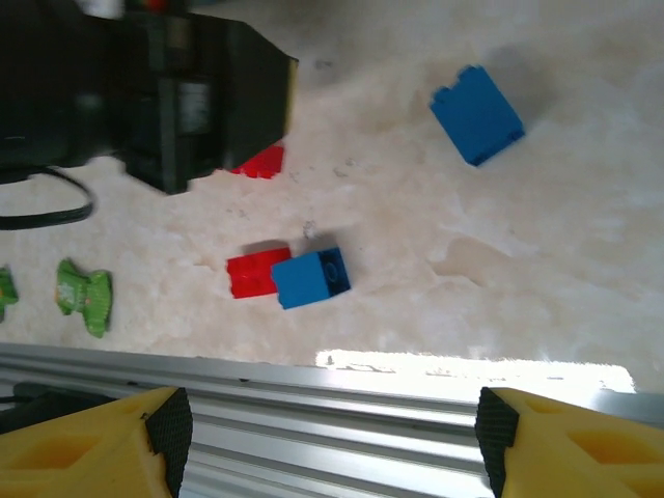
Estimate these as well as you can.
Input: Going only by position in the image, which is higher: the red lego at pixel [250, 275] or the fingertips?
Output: In the image, the red lego at pixel [250, 275] appears higher than the fingertips.
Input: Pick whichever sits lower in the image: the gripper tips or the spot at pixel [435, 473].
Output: In the image, the spot at pixel [435, 473] appears lower than the gripper tips.
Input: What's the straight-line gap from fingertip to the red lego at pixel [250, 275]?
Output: Estimated at 220 mm.
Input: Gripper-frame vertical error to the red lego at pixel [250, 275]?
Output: Move the gripper 74 mm down.
